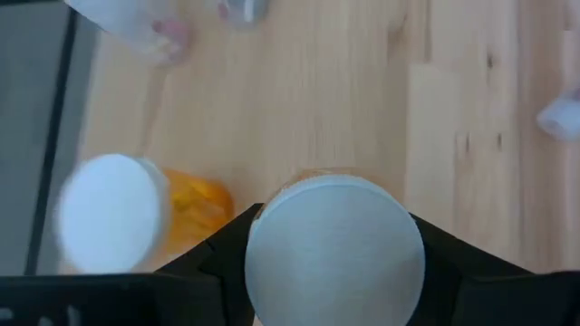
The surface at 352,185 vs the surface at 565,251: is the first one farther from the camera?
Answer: No.
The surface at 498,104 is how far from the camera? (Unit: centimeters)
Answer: I'd say 27.3 centimeters.
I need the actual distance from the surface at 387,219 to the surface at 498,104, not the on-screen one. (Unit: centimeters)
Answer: Just about 27.1 centimeters.
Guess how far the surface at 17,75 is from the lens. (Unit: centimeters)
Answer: Roughly 149.1 centimeters.
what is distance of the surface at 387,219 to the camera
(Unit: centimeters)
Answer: I'd estimate 7.4 centimeters.
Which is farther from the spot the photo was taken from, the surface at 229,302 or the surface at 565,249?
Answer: Looks like the surface at 565,249.
